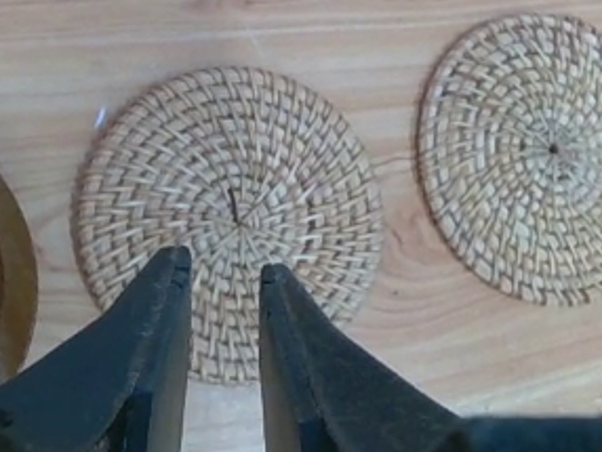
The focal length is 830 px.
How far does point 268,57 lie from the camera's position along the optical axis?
0.890 feet

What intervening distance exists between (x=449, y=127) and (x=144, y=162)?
0.356 feet

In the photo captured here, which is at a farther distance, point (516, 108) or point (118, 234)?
point (516, 108)

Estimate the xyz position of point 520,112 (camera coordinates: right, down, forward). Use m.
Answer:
(0.078, -0.041, 0.300)

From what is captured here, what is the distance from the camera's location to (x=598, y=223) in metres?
0.309

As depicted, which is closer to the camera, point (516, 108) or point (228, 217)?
point (228, 217)

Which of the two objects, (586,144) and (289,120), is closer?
(289,120)

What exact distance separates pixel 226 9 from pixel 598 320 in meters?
0.175

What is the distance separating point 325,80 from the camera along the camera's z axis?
0.278 meters

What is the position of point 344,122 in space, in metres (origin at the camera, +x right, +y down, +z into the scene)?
(0.014, -0.034, 0.273)

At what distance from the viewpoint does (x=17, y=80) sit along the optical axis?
0.241m

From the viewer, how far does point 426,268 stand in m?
0.287

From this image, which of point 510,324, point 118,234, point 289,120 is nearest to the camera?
point 118,234

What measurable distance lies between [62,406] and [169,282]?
49 mm

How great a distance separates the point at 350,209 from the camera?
0.270m

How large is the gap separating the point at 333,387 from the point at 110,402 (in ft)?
0.076

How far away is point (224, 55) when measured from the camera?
0.871ft

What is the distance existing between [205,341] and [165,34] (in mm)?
98

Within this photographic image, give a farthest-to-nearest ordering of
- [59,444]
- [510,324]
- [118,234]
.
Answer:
1. [510,324]
2. [118,234]
3. [59,444]

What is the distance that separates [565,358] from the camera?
30.5 centimetres

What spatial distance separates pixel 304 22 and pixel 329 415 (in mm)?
216

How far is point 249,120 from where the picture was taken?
261 mm

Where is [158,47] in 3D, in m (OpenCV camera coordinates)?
(-0.046, -0.057, 0.258)
